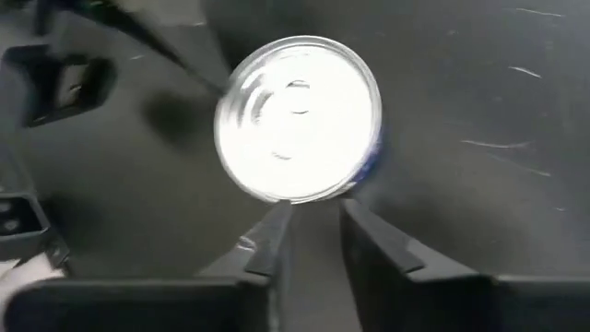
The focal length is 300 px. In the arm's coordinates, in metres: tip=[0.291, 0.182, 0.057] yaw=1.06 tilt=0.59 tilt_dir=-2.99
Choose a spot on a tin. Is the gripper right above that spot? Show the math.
Tin: pixel (297, 117)
Going straight down, the gripper lands at: (356, 206)
Gap right in the picture ≈ -0.022 m
Gap up in the picture ≈ 0.045 m
Picture right, in the arm's axes = (cos(yaw), sin(yaw)) = (cos(1.06), sin(1.06)) = (0.489, 0.872)
Picture up, in the arm's axes = (-sin(yaw), cos(yaw)) = (-0.872, 0.489)
Move = gap right · picture right + gap up · picture up = -0.022 · (0.489, 0.872) + 0.045 · (-0.872, 0.489) = (-0.050, 0.003) m
Goal = tip + move = (0.291, 0.182) + (-0.050, 0.003) = (0.241, 0.185) m
Length of the move = √((-0.050)² + 0.003²) = 0.050 m
Lined up (within 0.02 m)? 0.050 ≥ 0.02, so no
